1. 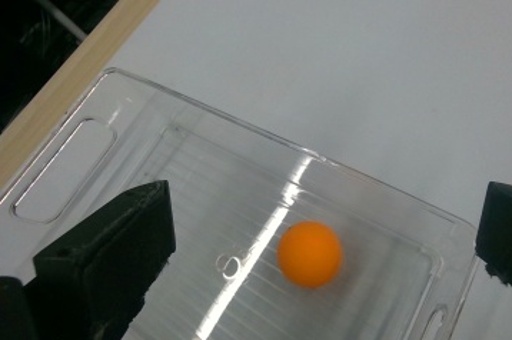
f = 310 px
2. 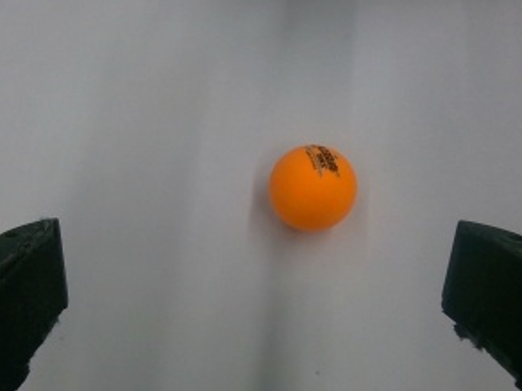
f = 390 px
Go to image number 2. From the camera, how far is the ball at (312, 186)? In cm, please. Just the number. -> 16.5
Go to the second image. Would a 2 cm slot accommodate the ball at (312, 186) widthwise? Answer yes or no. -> No
